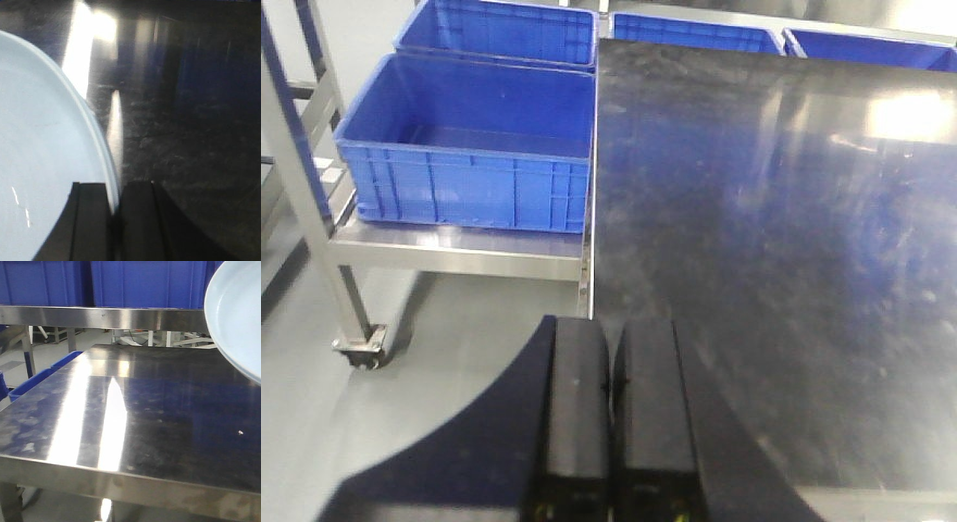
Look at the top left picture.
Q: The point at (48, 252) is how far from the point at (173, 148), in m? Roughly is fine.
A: I'd say 0.29 m.
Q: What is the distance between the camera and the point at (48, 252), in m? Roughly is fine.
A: About 0.08 m from the camera.
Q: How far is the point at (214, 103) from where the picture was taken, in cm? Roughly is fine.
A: 40 cm.
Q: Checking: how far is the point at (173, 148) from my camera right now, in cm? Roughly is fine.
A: That's 36 cm.
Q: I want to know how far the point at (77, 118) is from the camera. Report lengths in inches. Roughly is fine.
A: Depth: 6 in.
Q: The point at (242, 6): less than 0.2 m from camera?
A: Nope
